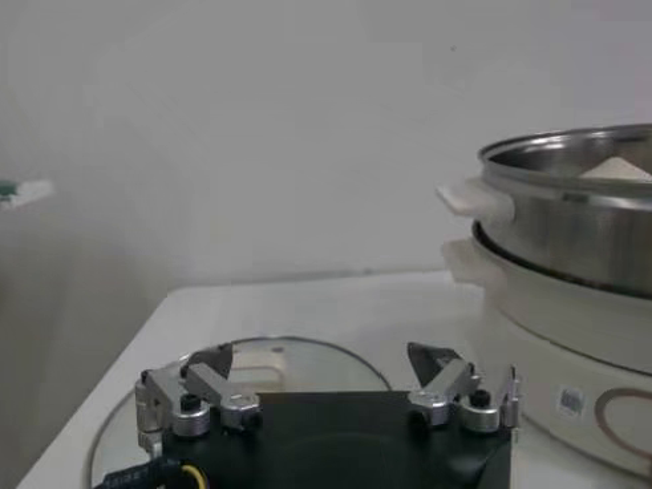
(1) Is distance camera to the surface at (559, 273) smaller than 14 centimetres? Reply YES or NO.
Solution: NO
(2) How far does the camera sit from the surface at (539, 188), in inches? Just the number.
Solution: 12.1
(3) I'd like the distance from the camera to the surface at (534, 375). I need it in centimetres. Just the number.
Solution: 34.9
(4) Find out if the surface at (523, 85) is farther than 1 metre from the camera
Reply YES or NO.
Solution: NO
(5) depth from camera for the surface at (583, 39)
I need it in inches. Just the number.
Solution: 23.8
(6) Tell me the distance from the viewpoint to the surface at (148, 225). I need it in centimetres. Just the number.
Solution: 68.8
